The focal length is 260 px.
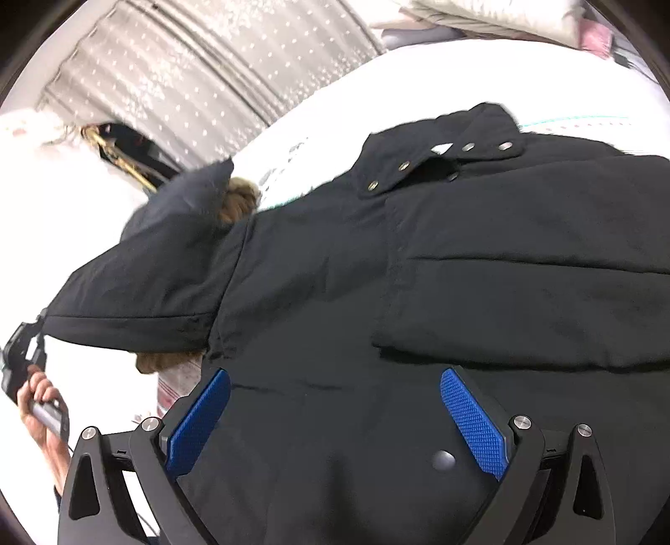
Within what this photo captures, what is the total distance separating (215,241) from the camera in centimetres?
34.6

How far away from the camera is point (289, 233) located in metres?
0.35

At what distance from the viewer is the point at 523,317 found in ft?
0.47

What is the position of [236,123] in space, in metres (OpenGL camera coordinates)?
(-0.809, 1.365, -1.617)

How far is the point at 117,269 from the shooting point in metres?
0.31

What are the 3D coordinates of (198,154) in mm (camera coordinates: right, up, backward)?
(-1129, 1133, -1641)

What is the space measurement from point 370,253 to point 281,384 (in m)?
0.16

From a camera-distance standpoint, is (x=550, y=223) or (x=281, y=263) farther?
(x=281, y=263)

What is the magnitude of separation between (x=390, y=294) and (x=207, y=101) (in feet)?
7.16

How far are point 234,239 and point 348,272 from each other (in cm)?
20.6

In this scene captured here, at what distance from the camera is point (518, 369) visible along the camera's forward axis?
142 millimetres

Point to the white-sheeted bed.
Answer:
(335, 105)

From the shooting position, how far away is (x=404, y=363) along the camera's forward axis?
190mm

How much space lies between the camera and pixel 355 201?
0.32 m

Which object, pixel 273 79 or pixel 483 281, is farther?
pixel 273 79

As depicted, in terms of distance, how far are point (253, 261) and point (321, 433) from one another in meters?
0.25

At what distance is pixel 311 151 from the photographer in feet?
2.03

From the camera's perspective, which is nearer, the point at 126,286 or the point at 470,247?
the point at 470,247
